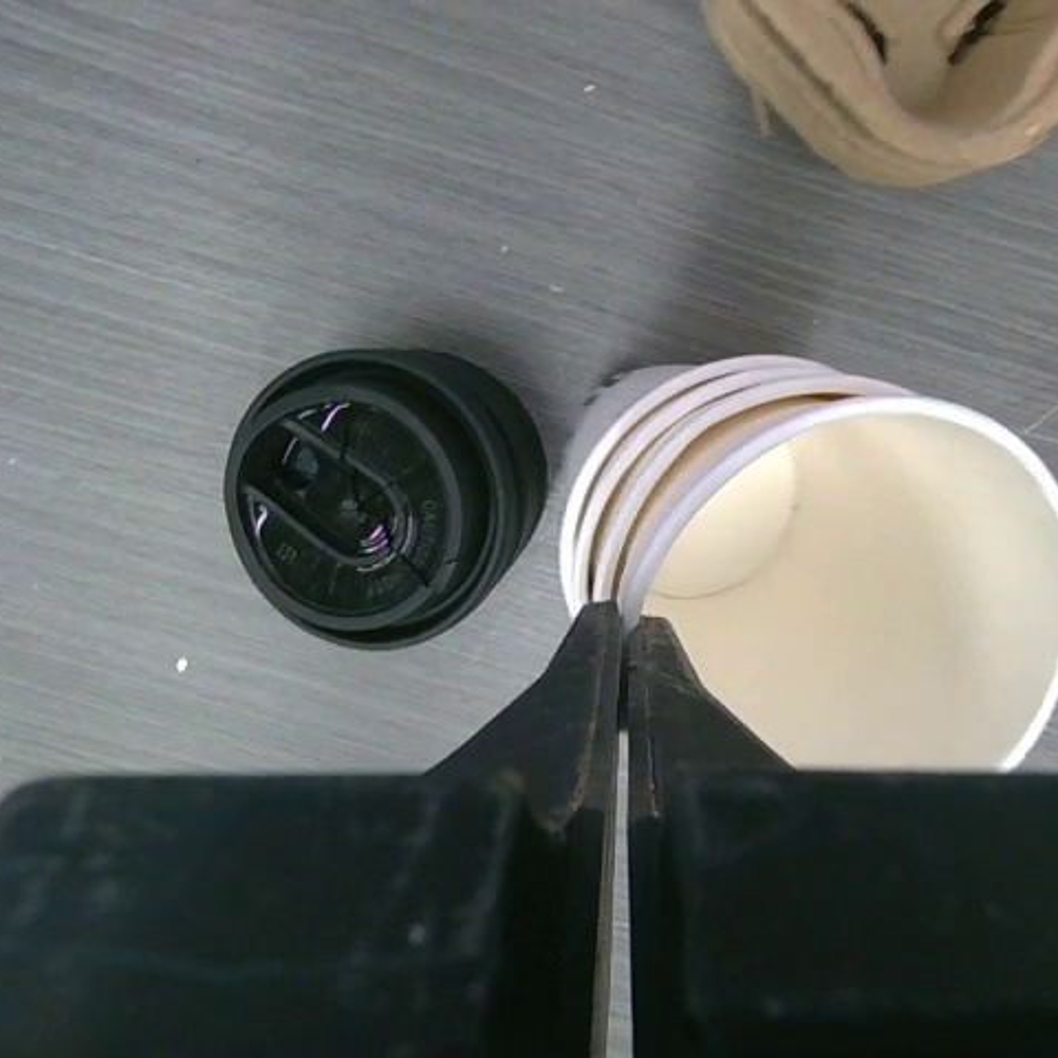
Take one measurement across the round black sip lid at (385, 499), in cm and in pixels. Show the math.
Physical size ≈ 8.6 cm
Edges: (385, 351), (385, 644)
Size in the image = 644 − 351 = 293 px
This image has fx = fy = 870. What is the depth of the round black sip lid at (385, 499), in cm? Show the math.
Depth = focal length × physical size ÷ size in the image = 870 × 8.6 ÷ 293 = 25.5 cm
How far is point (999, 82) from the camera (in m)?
0.214
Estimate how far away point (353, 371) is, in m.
0.249
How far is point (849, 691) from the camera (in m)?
0.188
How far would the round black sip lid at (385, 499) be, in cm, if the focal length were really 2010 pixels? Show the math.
Depth = focal length × physical size ÷ size in the image = 2010 × 8.6 ÷ 293 = 59.0 cm
